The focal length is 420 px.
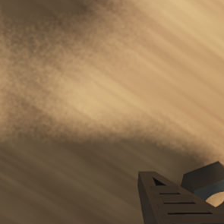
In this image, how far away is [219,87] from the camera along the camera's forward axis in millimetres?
169

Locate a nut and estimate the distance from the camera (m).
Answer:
(222, 181), 0.167 m

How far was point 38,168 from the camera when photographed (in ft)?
0.554

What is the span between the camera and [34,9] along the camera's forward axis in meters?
0.148

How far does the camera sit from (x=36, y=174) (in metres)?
0.170

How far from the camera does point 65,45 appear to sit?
0.154m
